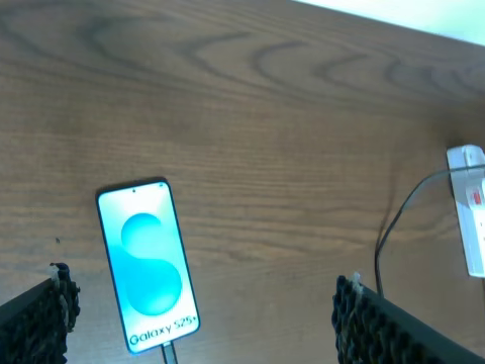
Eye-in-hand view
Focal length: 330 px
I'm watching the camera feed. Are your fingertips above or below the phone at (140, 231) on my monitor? below
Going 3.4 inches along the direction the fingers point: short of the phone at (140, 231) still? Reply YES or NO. YES
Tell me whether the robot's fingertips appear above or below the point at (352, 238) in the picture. below
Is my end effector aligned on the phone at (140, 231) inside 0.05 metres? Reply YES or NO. NO
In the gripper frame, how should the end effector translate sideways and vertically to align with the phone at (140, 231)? left 2.6 inches; down 4.5 inches
